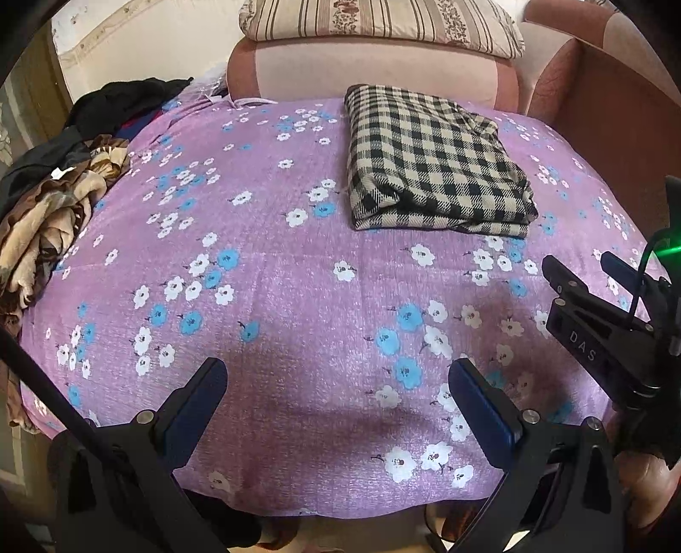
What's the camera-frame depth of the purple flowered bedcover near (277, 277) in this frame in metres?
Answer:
0.228 metres
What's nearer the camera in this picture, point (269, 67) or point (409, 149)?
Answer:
point (409, 149)
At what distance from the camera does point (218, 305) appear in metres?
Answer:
0.212 metres
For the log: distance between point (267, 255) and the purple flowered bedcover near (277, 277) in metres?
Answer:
0.029 metres
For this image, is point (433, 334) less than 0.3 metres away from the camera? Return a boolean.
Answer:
true
